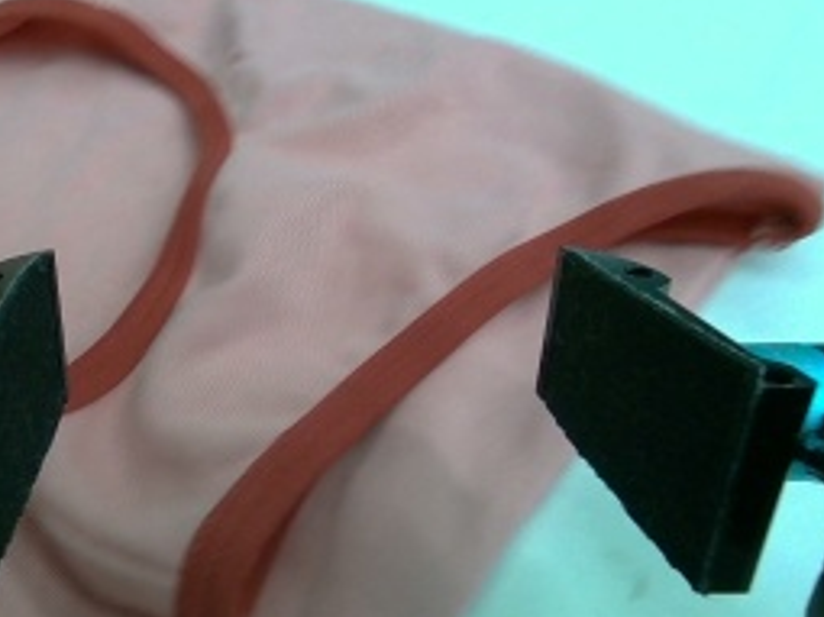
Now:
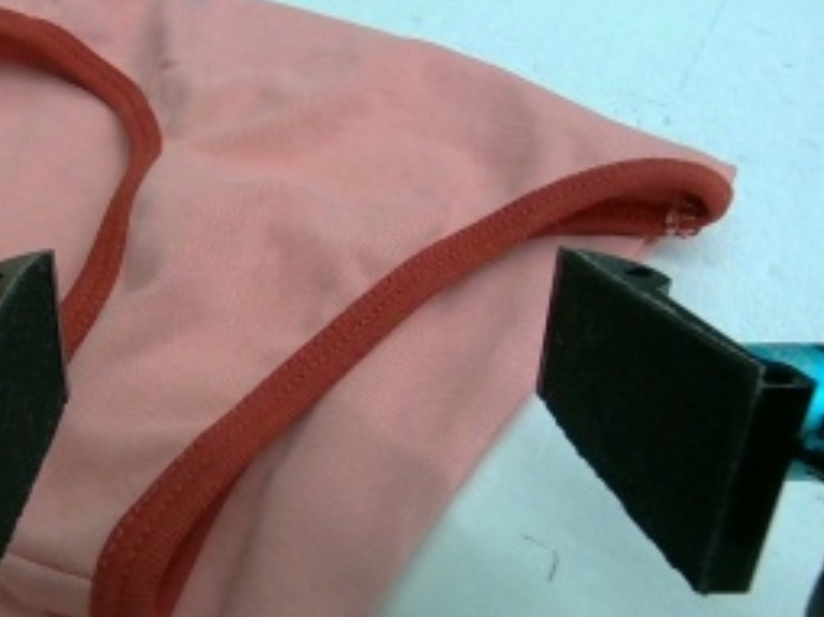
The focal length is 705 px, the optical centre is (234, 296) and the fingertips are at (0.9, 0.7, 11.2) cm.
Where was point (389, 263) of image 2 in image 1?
[468, 266]
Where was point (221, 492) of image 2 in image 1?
[302, 494]
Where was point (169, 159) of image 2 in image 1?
[242, 154]
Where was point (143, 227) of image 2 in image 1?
[218, 222]
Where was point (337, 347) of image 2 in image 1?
[415, 350]
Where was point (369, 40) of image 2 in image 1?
[443, 37]
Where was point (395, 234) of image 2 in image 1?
[474, 237]
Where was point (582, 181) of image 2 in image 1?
[666, 189]
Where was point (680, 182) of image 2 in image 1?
[768, 193]
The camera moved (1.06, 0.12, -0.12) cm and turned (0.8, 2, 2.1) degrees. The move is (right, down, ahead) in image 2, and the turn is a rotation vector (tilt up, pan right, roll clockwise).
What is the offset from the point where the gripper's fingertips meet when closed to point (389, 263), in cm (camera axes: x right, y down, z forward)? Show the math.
Same point in image 1: (468, 266)
Lens distortion: small
Corrected for the turn = (468, 266) rotated by (-0.8, -2, -2.1) degrees = (440, 268)
Parallax in x = 440 - 389 = 51 px
Pixels from centre = 440 - 234 = 206 px
Depth = (focal length × move right - pixels from centre × move ahead) / parallax = (705 × 1.06 - 206 × (-0.12)) / 51 = (747.3 - (-24.72)) / 51 = 772.02 / 51 = 15.1 cm
Right of the camera = (x - centre x) × depth / focal length = (389 - 234) × 15.1 / 705 = 3.3 cm
Down from the camera = (y - centre y) × depth / focal length = (263 - 296) × 15.1 / 705 = -0.7 cm
Offset = (right, down, depth) - fingertips = (3.3, -0.7, 15.1) - (0.9, 0.7, 11.2) = (2.4, -1.4, 3.9) cm
Between the fingers? no
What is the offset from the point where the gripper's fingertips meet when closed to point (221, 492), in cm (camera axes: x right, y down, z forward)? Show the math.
Same point in image 1: (302, 494)
Lens distortion: small
Corrected for the turn = (302, 494) rotated by (-0.8, -2, -2.1) degrees = (285, 502)
Parallax in x = 285 - 221 = 64 px
Pixels from centre = 285 - 234 = 51 px
Depth = (focal length × move right - pixels from centre × move ahead) / parallax = (705 × 1.06 - 51 × (-0.12)) / 64 = (747.3 - (-6.12)) / 64 = 753.42 / 64 = 11.8 cm
Right of the camera = (x - centre x) × depth / focal length = (221 - 234) × 11.8 / 705 = -0.2 cm
Down from the camera = (y - centre y) × depth / focal length = (492 - 296) × 11.8 / 705 = 3.3 cm
Offset = (right, down, depth) - fingertips = (-0.2, 3.3, 11.8) - (0.9, 0.7, 11.2) = (-1.1, 2.6, 0.6) cm
Between the fingers? no
